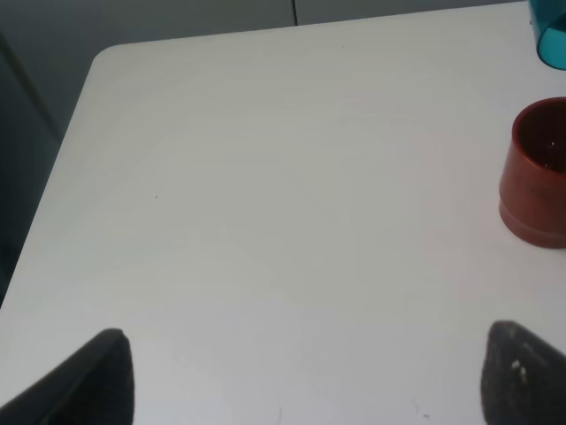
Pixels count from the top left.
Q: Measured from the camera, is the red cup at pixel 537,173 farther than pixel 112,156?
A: No
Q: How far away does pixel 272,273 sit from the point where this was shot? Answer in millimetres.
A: 437 millimetres
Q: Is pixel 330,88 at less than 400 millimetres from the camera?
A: No
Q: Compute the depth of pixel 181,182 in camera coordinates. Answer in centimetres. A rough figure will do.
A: 52 centimetres
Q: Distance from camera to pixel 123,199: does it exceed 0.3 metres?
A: Yes
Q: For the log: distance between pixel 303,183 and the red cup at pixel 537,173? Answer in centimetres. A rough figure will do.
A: 20 centimetres
